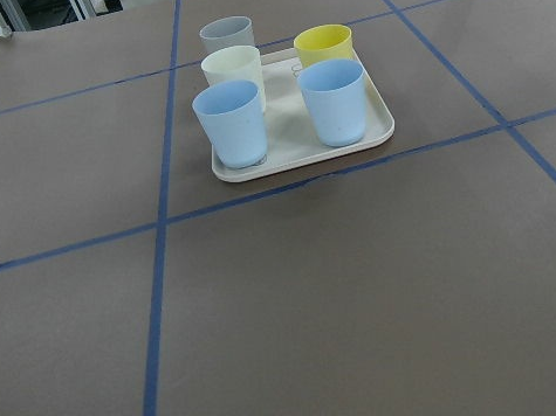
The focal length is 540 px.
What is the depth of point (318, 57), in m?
0.681
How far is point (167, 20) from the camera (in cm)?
112.2
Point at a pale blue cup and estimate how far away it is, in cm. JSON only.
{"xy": [227, 109], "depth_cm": 64.0}
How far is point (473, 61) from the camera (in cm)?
75.4
